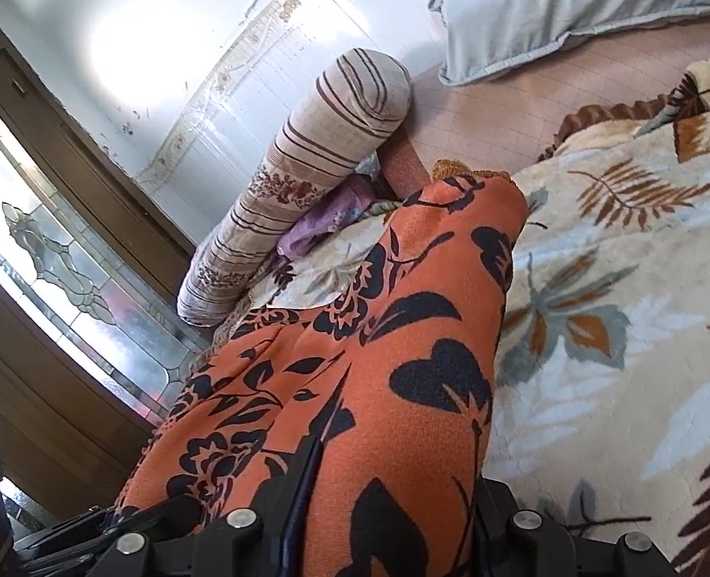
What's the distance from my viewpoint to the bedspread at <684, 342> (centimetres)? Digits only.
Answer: 18.2
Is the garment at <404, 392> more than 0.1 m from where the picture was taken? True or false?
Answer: false
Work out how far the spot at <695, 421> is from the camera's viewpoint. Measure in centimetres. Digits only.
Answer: 14.3
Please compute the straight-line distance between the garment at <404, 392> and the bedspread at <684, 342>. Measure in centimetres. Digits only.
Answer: 22.7
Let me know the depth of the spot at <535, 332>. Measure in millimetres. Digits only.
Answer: 285
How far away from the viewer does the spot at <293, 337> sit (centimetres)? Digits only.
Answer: 24.2
